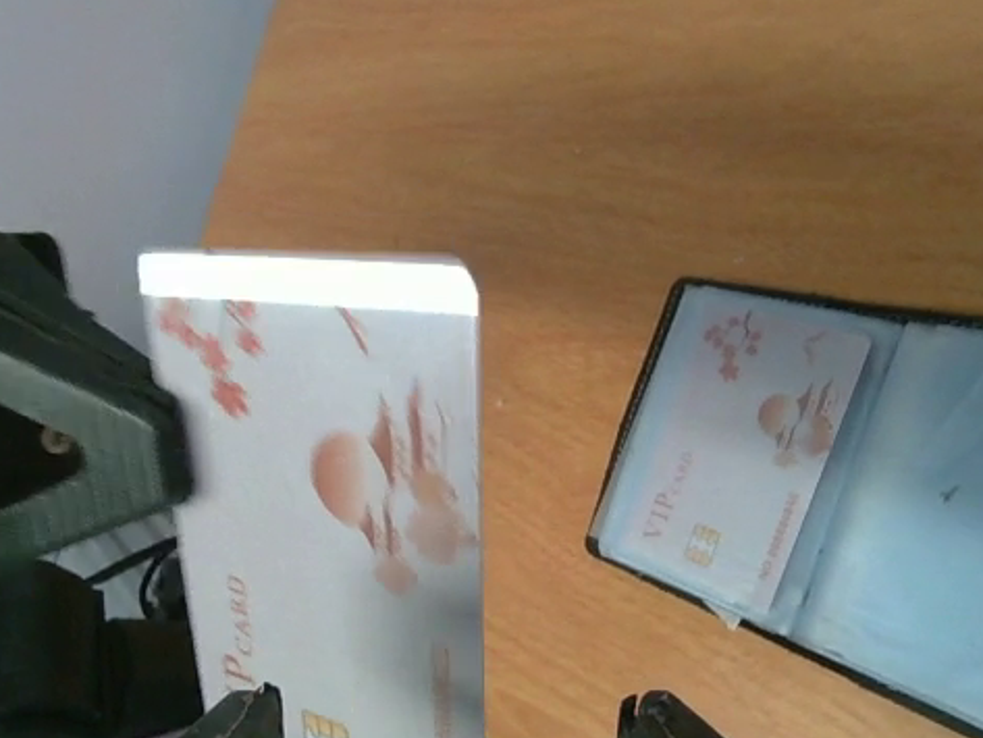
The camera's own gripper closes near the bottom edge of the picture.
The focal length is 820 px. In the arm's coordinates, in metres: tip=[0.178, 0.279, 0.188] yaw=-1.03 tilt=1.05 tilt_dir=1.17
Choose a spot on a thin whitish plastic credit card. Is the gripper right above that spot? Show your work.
Thin whitish plastic credit card: pixel (339, 489)
Going straight down, the gripper lands at: (930, 726)
Offset right in the image ≈ -0.014 m
Offset up in the image ≈ 0.031 m
Image right, in the arm's axes = (cos(yaw), sin(yaw)) = (cos(-1.03), sin(-1.03)) = (0.515, -0.857)
Image up, in the arm's axes = (-sin(yaw), cos(yaw)) = (0.857, 0.515)
Move = offset right * image right + offset up * image up = -0.014 * (0.515, -0.857) + 0.031 * (0.857, 0.515) = (0.019, 0.028) m
Target = tip + move = (0.178, 0.279) + (0.019, 0.028) = (0.197, 0.307) m
Distance to move = sqrt(0.019^2 + 0.028^2) = 0.034 m
Lined up (within 0.02 m)? 0.034 >= 0.02, so no
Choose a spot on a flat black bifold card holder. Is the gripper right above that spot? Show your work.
Flat black bifold card holder: pixel (888, 512)
Going straight down, the gripper lands at: (930, 726)
Offset right in the image ≈ 0.001 m
Offset up in the image ≈ 0.054 m
Image right, in the arm's axes = (cos(yaw), sin(yaw)) = (cos(-1.03), sin(-1.03)) = (0.515, -0.857)
Image up, in the arm's axes = (-sin(yaw), cos(yaw)) = (0.857, 0.515)
Move = offset right * image right + offset up * image up = 0.001 * (0.515, -0.857) + 0.054 * (0.857, 0.515) = (0.047, 0.027) m
Target = tip + move = (0.178, 0.279) + (0.047, 0.027) = (0.225, 0.306) m
Distance to move = sqrt(0.047^2 + 0.027^2) = 0.054 m
Lined up (within 0.02 m)? 0.054 >= 0.02, so no
